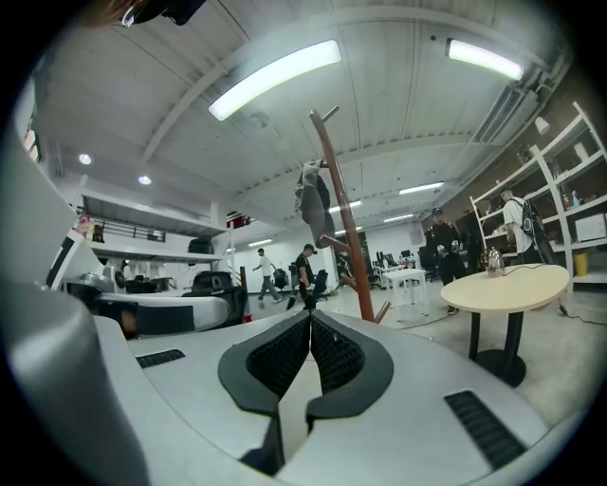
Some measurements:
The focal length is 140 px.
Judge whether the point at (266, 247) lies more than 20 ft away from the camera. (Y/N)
N
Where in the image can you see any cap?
(312, 202)
